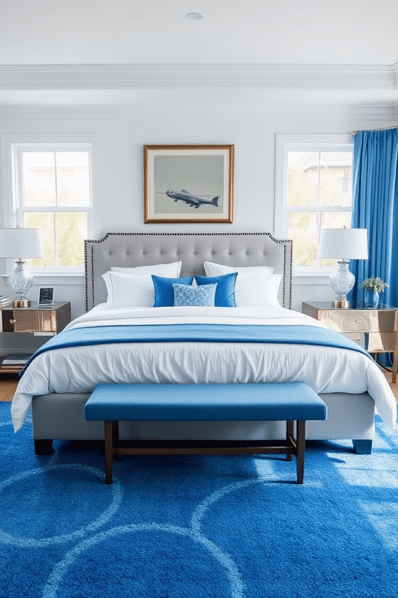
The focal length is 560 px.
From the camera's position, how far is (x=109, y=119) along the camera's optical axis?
555 cm

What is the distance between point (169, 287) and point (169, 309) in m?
0.59

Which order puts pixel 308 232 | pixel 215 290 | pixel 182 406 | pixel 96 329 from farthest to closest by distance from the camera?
pixel 308 232, pixel 215 290, pixel 96 329, pixel 182 406

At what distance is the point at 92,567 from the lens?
211 centimetres

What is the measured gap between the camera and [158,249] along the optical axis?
5555 millimetres

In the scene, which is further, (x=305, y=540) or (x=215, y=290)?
(x=215, y=290)

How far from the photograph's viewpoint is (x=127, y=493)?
2741 millimetres

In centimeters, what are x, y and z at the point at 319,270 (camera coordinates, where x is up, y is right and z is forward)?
(29, 123, 583)

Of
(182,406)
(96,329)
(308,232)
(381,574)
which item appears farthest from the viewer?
(308,232)

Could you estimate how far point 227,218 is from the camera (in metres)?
5.65

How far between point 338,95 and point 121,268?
257 cm

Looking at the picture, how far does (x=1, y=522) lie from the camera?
2.42m

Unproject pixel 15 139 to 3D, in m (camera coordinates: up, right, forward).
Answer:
(1.57, -1.82, 5.55)

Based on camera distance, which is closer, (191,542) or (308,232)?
(191,542)

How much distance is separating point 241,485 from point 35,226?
385 centimetres

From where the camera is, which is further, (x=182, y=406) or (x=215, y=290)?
(x=215, y=290)

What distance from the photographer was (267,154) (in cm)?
566

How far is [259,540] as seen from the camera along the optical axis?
2317 millimetres

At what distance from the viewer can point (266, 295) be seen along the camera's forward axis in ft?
16.3

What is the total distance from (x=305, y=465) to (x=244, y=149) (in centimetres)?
348

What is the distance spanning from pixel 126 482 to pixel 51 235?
3469 millimetres

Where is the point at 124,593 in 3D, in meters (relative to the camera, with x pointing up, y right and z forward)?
(-1.04, -0.26, 1.95)

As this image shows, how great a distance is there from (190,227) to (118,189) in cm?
80
